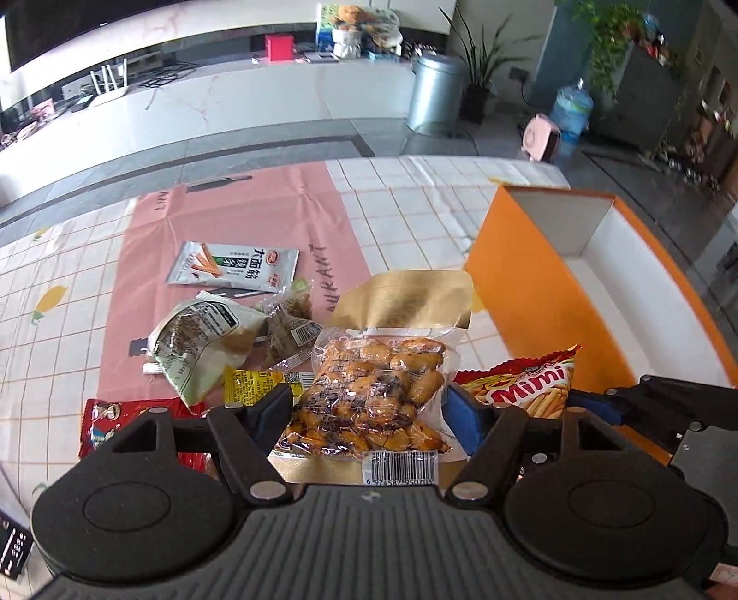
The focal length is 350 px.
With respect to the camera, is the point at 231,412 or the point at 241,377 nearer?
the point at 231,412

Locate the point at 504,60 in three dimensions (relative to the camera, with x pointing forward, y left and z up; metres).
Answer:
(1.432, -0.743, 1.367)

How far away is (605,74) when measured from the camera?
1.604m

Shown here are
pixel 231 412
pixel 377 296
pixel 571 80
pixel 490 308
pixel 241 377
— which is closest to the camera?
pixel 231 412

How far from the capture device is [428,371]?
13.4cm

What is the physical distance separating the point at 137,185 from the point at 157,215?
3.358 feet

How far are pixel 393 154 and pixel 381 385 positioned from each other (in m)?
1.412

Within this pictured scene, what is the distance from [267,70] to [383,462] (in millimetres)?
1629

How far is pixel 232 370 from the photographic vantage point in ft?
0.768

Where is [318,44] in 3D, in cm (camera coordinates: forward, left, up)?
(135.2, 26.3, 133.2)

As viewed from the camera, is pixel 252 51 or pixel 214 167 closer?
pixel 214 167

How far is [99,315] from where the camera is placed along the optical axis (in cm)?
28.9

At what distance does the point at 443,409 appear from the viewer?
0.419ft

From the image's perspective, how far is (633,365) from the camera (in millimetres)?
332

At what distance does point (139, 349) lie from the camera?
27.5 centimetres

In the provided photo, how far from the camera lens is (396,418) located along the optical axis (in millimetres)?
123

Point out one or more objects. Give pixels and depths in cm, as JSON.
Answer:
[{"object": "orange box", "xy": [530, 286], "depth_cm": 27.9}, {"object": "Mimi bag", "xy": [521, 392], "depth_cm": 17.0}, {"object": "yellow pack", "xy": [251, 385], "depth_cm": 23.0}, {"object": "grey-green pouch", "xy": [198, 341], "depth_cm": 23.8}, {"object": "metal bin", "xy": [433, 99], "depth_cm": 138.7}, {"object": "white pack", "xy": [233, 270], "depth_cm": 33.3}]

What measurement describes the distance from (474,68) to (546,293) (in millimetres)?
1912
